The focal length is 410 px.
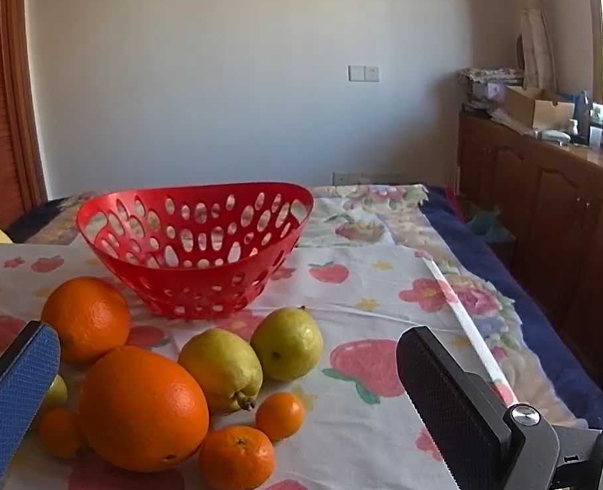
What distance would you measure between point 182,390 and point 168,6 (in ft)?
7.230

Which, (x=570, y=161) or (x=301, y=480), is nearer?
(x=301, y=480)

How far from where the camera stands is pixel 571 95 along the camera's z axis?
157.3cm

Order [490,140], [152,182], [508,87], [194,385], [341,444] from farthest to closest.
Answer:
1. [152,182]
2. [490,140]
3. [508,87]
4. [341,444]
5. [194,385]

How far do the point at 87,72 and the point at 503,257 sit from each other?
2.397 m

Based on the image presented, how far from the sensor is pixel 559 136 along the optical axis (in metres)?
1.423

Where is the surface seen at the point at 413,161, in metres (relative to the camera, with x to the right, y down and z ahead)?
(0.669, -0.475, 2.307)

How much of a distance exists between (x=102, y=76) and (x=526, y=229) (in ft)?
7.653

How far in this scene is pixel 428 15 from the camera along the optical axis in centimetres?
194.2

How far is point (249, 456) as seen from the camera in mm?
216

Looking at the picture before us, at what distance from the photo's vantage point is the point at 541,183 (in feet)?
4.845

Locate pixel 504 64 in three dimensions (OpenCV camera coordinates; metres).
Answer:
(1.268, -1.024, 2.065)

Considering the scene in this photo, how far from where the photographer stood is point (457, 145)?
227.5 cm

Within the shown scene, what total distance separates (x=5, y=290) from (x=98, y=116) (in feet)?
6.608

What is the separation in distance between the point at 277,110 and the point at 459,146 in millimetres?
1096

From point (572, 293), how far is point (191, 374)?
59.81 inches

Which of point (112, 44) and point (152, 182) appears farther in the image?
point (152, 182)

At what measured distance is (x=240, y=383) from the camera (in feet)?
0.867

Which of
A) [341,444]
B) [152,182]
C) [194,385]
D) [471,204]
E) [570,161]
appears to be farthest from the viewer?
[152,182]

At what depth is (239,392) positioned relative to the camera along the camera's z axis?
0.267 m

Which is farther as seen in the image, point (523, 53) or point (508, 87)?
point (523, 53)

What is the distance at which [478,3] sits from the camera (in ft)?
6.257

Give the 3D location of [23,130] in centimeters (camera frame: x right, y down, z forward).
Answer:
(-99.1, -40.3, 117.7)
